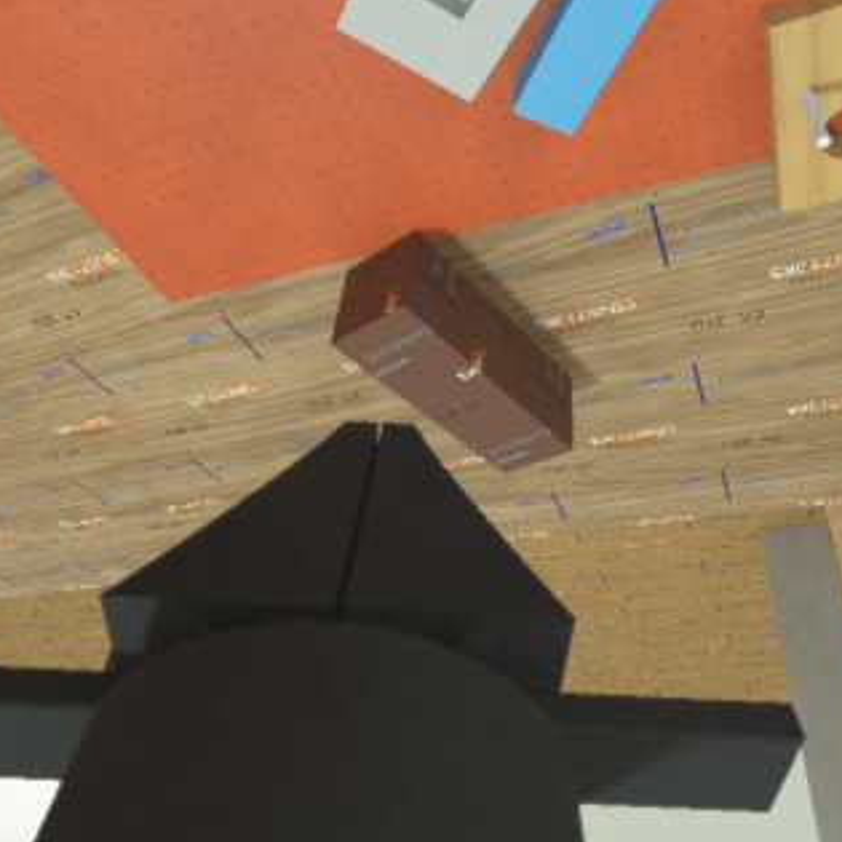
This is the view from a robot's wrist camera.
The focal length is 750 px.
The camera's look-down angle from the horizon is 34 deg.
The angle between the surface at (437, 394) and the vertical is 90 deg.
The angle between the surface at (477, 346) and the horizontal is 89 deg.
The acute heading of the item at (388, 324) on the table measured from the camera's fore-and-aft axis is 45 deg.
